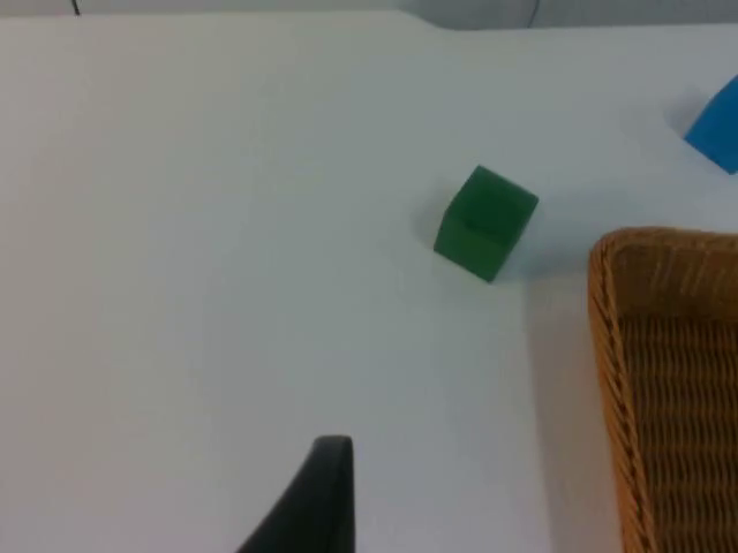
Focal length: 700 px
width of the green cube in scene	50 mm
